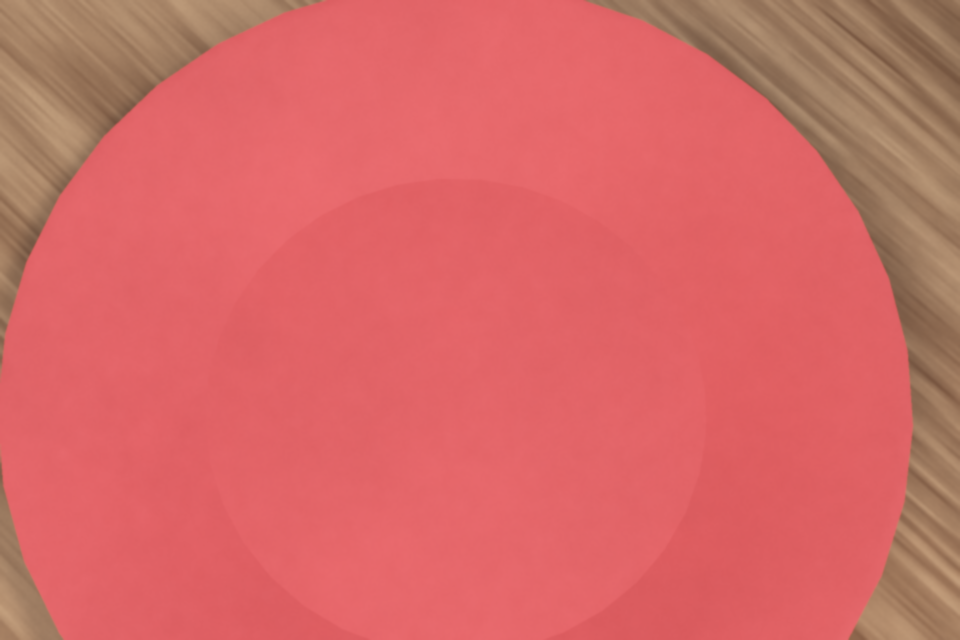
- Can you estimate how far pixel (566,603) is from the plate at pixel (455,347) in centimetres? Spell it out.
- Seven centimetres.
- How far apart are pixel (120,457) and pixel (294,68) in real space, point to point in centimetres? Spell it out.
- Ten centimetres.
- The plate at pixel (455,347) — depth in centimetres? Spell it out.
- Forty-six centimetres.
